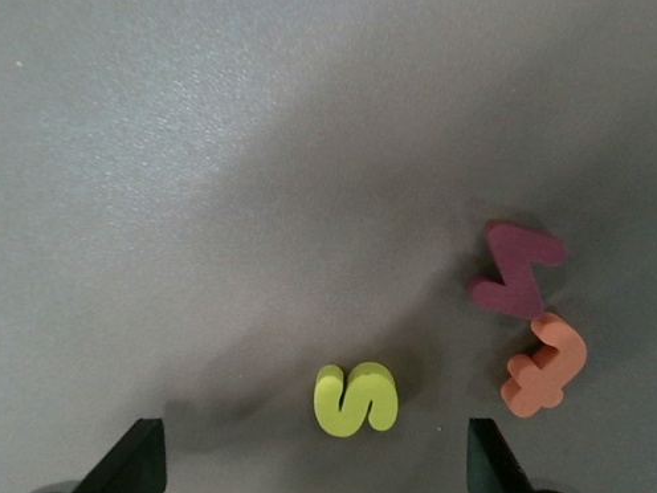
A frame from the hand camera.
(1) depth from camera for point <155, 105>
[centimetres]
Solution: 13.9cm.
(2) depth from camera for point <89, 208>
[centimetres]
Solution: 14.5cm.
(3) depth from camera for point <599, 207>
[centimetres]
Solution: 14.3cm.
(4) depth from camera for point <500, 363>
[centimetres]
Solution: 15.4cm.
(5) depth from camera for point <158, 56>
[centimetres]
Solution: 13.6cm.
